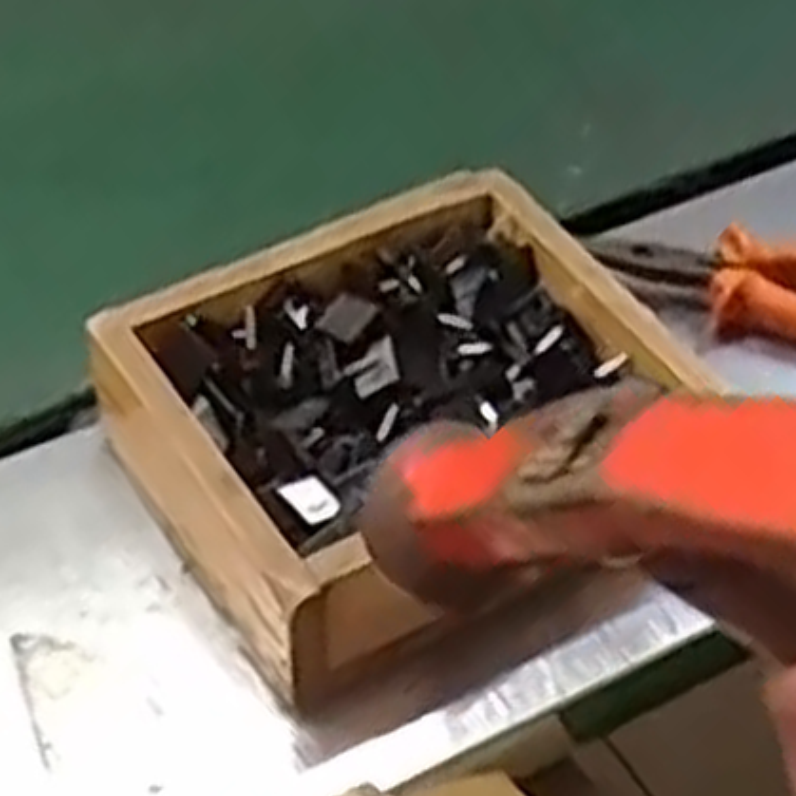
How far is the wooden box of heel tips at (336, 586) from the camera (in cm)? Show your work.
Edges: (170, 543), (591, 255)
Physical size ≈ 18.4 cm
Apparent size = √((591 − 170)² + (543 − 255)²) = 510 px
Focal length ≈ 1490 px
Depth = focal length × physical size / apparent size = 1490 × 18.4 / 510 = 53.8 cm
